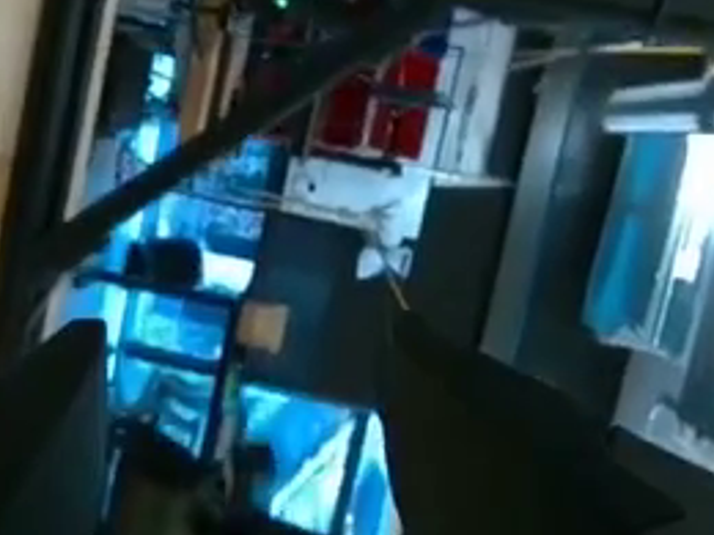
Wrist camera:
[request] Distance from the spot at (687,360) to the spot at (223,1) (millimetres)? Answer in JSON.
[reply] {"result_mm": 2889}
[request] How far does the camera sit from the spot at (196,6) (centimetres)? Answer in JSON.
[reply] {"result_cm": 183.2}
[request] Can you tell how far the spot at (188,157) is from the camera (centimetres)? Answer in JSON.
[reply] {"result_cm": 50.9}
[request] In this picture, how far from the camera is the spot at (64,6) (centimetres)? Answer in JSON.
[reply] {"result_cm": 48.2}
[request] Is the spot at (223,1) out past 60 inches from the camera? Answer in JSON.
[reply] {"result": true}
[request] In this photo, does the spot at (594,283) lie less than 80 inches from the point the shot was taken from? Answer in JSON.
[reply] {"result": false}
